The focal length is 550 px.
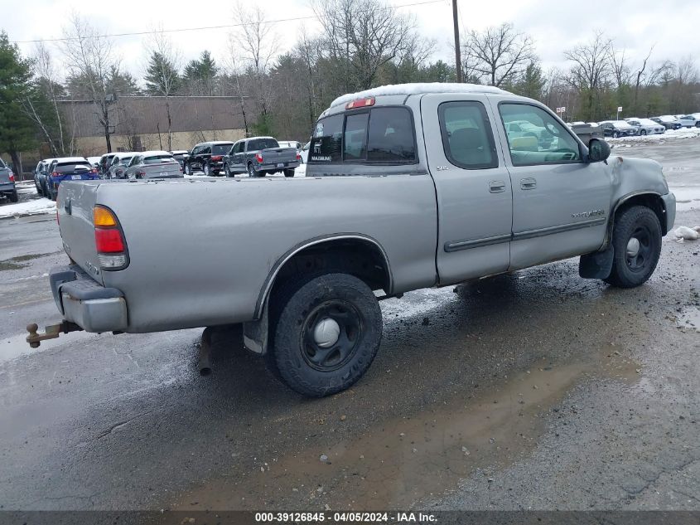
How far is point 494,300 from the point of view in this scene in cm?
590

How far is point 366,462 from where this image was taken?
315 cm

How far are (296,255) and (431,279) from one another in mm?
1087

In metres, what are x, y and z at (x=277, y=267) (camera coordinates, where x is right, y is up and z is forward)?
(-0.46, -0.03, 3.47)

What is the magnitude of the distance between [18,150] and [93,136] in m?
11.2

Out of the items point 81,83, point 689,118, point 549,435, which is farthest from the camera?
point 689,118

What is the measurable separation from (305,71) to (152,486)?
47528 millimetres

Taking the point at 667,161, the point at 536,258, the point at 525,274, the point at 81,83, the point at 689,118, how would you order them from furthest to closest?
the point at 689,118
the point at 81,83
the point at 667,161
the point at 525,274
the point at 536,258

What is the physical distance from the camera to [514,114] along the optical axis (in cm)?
478

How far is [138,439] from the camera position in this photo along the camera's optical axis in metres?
3.56

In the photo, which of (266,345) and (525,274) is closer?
(266,345)

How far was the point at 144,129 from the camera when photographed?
55188 millimetres

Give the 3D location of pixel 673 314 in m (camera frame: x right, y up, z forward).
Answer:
(3.03, -0.49, 5.13)

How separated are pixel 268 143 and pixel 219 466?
23384mm

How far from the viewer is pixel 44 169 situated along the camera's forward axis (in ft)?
86.3

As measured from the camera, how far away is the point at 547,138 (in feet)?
16.3

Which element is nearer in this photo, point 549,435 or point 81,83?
point 549,435

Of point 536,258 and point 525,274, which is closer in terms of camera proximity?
point 536,258

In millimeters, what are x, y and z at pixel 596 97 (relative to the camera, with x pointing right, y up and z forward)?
(26714, 17899, 59438)

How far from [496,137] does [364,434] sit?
2664 mm

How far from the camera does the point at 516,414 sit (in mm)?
3580

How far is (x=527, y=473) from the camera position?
2.97 m

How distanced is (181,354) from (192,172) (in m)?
30.0
